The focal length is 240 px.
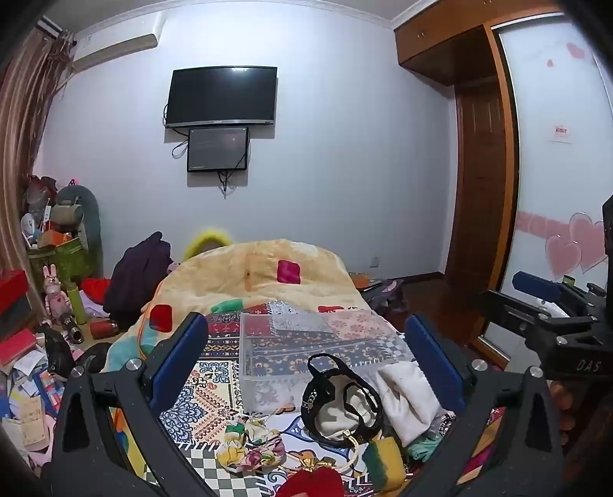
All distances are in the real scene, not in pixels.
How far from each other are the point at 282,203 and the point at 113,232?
1.312 metres

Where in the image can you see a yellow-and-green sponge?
[384, 460]

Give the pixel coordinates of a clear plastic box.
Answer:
(307, 345)

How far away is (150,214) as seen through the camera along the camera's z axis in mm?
1379

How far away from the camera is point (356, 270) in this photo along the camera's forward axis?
6.355ft

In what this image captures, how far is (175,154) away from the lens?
1.323 metres

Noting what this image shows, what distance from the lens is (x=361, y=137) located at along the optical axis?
5.351 ft

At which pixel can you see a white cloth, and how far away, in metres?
(407, 399), 0.226 metres

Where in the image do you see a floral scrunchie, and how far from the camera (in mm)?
(249, 445), 204 mm

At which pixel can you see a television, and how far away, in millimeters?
(222, 97), 1230 millimeters

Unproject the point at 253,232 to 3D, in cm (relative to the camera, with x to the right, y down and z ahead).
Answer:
(-36.8, -11.4, 162.5)

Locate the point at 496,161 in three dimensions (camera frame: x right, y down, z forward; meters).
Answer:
(1.581, -0.718, 1.392)

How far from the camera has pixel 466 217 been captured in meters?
1.832

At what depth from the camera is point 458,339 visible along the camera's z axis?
1271 millimetres

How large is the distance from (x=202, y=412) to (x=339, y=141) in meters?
1.731

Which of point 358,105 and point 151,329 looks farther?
point 358,105

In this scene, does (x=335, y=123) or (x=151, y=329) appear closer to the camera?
(x=151, y=329)

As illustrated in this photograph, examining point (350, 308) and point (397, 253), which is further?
point (397, 253)

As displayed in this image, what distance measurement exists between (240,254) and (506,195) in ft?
4.349

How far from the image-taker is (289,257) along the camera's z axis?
2.893 ft

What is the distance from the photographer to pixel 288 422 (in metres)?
0.259

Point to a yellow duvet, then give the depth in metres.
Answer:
(261, 276), 0.805 metres

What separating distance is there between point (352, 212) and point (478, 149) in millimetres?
1351
